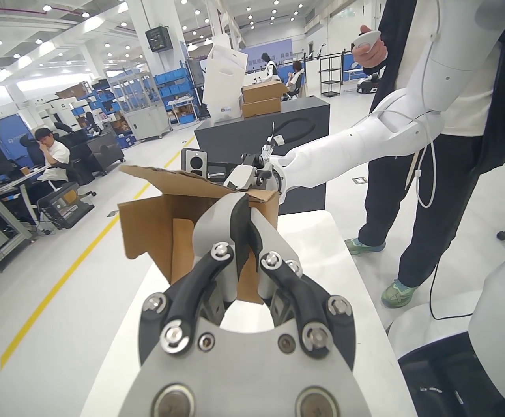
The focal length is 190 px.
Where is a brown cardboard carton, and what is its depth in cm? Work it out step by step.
Pixel: (272, 104)
Endpoints: (242, 111), (280, 104)
Size in the image = sqrt((280 - 242)**2 + (111 - 104)**2) = 39 px
True size ~ 20.9 cm
Distance = focal length * true size / size in the image = 190 * 20.9 / 39 = 101.8 cm
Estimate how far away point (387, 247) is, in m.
1.225
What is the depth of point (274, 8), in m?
5.330
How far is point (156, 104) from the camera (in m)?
4.958
